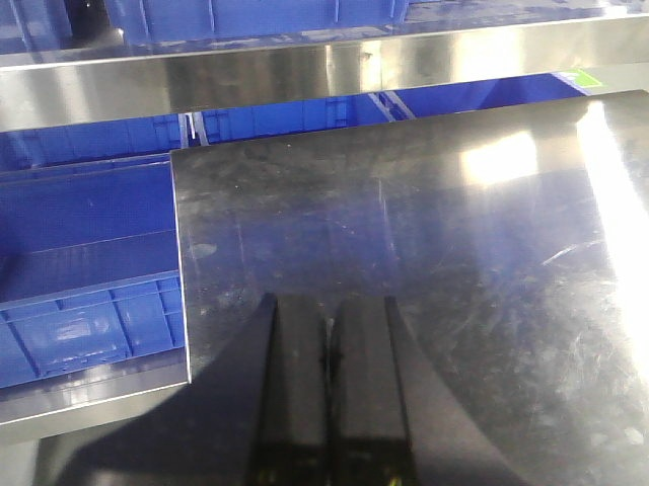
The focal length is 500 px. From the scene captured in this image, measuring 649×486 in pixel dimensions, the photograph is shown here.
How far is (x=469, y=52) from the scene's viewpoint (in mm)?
471

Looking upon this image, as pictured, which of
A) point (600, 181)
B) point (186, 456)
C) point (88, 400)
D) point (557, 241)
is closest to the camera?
point (186, 456)

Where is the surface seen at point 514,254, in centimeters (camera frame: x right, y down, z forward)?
(16.9, 2.7, 41.8)

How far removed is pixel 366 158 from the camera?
531 mm

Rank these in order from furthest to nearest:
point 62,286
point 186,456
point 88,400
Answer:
point 62,286 > point 88,400 > point 186,456

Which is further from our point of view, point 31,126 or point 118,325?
point 118,325

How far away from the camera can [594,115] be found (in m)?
0.598

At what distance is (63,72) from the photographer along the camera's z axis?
1.402 feet

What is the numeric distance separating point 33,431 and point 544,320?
0.766 m

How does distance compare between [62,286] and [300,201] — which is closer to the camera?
[300,201]

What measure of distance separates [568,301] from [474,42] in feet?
0.817

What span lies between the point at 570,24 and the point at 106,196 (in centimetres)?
86.6

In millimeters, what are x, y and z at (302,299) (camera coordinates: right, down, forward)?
(-2, 18, 114)

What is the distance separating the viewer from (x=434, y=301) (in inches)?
14.88

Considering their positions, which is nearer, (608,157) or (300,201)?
(300,201)

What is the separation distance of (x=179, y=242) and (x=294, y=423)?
36.5 cm

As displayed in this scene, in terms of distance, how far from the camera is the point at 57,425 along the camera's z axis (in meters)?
0.780

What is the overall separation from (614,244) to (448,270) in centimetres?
15.1

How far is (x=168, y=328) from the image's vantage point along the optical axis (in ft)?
2.682

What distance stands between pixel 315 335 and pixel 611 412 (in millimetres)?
292

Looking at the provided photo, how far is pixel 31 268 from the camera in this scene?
100.6 centimetres

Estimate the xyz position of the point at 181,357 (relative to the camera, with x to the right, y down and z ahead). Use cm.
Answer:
(-22.0, 22.8, 84.0)

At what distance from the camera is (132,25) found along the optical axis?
18.40 inches
